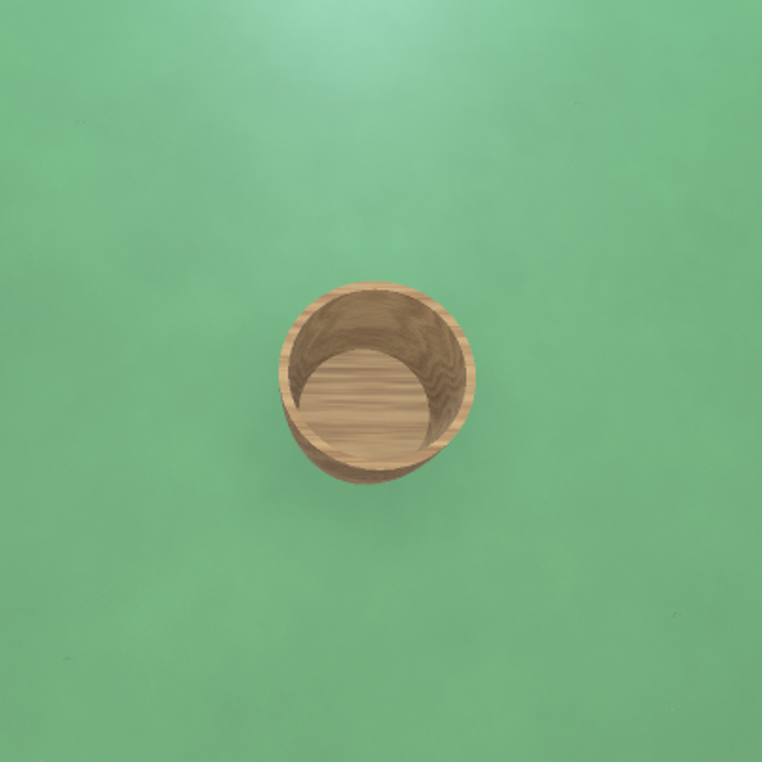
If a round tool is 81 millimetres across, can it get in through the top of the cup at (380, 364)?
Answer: Nope.
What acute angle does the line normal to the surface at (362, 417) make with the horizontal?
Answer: Roughly 90 degrees.
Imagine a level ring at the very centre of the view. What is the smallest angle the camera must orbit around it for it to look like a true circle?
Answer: Roughly 18 degrees.
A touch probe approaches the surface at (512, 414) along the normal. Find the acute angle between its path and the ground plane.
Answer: Roughly 90 degrees.
